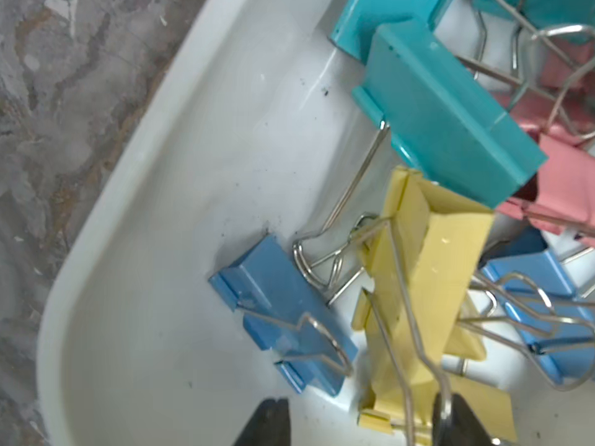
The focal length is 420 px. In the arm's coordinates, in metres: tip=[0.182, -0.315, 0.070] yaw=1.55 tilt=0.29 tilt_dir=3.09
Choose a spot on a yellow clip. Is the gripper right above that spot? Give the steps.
Yellow clip: pixel (426, 282)
Going straight down, the gripper lands at: (360, 318)
Error right in the picture: about 0.017 m
Error up in the picture: about 0.022 m
Picture right, in the arm's axes = (cos(yaw), sin(yaw)) = (cos(1.55), sin(1.55)) = (0.021, 1.000)
Picture up, in the arm's axes = (-sin(yaw), cos(yaw)) = (-1.000, 0.021)
Move = error right * picture right + error up * picture up = 0.017 * (0.021, 1.000) + 0.022 * (-1.000, 0.021) = (-0.022, 0.017) m
Target = tip + move = (0.182, -0.315) + (-0.022, 0.017) = (0.160, -0.298) m
Length of the move = sqrt((-0.022)^2 + 0.017^2) = 0.028 m
Lined up (within 0.02 m)? 0.028 >= 0.02, so no
